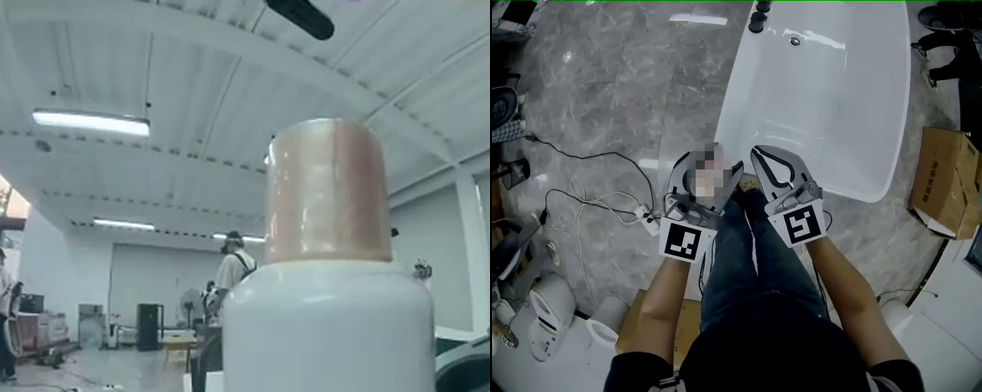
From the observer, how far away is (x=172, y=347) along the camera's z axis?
3.639 meters

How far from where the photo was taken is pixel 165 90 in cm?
270.2

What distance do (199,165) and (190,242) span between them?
249.8 cm

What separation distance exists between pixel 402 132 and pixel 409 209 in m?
1.695

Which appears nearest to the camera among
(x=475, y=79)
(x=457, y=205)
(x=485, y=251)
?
(x=475, y=79)

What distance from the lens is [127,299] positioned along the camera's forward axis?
5.381 metres

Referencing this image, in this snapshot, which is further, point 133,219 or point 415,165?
point 133,219

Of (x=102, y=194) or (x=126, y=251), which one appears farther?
(x=126, y=251)

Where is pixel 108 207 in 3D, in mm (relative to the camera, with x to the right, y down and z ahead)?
(-2804, 130, 5299)

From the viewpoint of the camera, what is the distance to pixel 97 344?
5262 mm

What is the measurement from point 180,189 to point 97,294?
3.431 metres

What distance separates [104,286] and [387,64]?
666.6cm

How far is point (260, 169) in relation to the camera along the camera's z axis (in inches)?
157.78

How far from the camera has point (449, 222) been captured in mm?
2879

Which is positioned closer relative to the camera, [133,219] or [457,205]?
[457,205]

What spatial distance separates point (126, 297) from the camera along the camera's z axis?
5.380 meters

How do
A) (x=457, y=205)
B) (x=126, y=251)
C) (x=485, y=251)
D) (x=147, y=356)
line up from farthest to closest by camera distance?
(x=126, y=251), (x=147, y=356), (x=457, y=205), (x=485, y=251)

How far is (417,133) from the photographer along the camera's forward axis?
2562mm

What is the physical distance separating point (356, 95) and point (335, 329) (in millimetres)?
2686

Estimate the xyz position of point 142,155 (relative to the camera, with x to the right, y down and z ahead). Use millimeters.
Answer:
(-1417, -581, 3684)

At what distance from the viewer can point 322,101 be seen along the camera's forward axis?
264.7cm

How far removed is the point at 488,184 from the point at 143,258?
259.30 inches

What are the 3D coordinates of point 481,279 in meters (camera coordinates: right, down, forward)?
(2.880, 0.871, 2.107)
